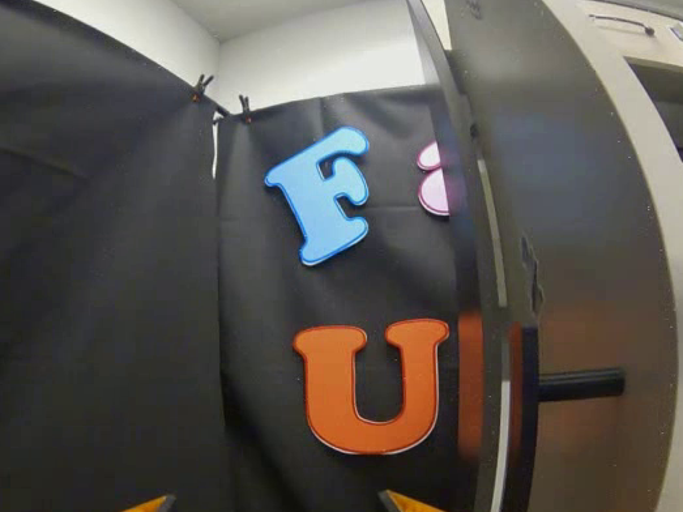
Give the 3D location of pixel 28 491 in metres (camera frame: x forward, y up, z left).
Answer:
(0.408, -0.402, 0.480)

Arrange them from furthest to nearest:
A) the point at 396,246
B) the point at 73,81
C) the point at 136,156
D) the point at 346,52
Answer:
1. the point at 346,52
2. the point at 396,246
3. the point at 136,156
4. the point at 73,81

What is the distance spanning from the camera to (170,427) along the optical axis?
721mm

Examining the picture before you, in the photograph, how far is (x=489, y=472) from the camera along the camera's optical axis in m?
0.268

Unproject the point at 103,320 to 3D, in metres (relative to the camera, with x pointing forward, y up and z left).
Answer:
(0.637, -0.119, 0.414)

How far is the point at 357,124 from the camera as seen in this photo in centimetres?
100.5

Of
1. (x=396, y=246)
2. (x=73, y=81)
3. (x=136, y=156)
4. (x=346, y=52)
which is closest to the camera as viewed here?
(x=73, y=81)

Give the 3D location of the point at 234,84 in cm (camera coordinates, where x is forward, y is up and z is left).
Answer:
(149.2, 78.7, 39.0)

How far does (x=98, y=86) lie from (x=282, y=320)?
27.50 inches

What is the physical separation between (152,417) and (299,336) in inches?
14.70

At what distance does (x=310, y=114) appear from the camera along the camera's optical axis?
1035 mm

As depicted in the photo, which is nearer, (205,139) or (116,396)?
(116,396)

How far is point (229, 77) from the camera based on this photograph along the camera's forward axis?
1.518m

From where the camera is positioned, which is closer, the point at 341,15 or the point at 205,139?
the point at 205,139

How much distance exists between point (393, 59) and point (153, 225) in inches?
44.17

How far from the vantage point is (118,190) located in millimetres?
714

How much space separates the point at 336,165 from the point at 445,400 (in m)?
0.651

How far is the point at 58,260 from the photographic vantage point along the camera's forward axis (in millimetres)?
572

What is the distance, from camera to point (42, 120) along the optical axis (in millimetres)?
548

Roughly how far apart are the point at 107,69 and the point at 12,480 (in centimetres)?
87.4

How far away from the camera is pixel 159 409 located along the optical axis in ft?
2.327

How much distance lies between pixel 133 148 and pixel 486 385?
0.798m

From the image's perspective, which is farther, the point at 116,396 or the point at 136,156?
the point at 136,156
